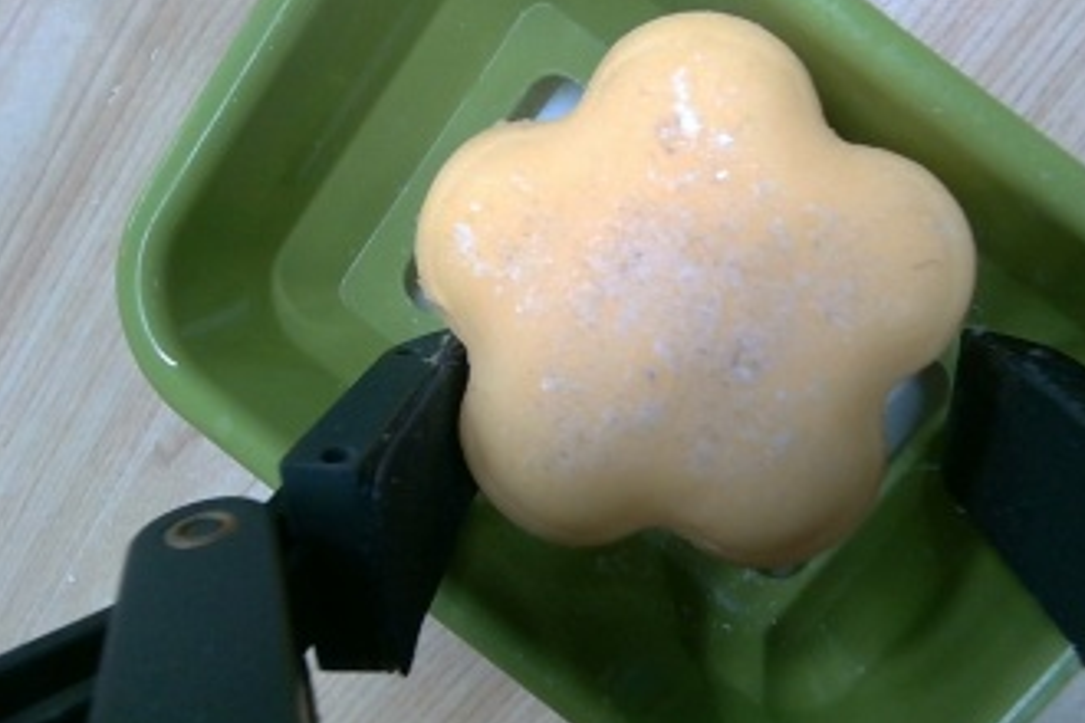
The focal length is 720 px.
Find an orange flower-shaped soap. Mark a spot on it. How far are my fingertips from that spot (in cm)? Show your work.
Where the fingertips would meet: pixel (705, 377), depth: about 11.2 cm
Orange flower-shaped soap: pixel (701, 280), depth: about 7.0 cm
Forward = object depth - fingertip depth = 7.0 - 11.2 = -4.2 cm
Right of the fingertips: about -0.4 cm
Down from the fingertips: about -1.0 cm
Total distance = sqrt(forward^2 + right^2 + down^2) = sqrt((-4.2)^2 + (-0.4)^2 + (-1.0)^2) = 4.3 cm
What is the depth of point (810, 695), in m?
0.107
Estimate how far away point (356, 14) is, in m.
0.093
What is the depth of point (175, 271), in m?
0.094
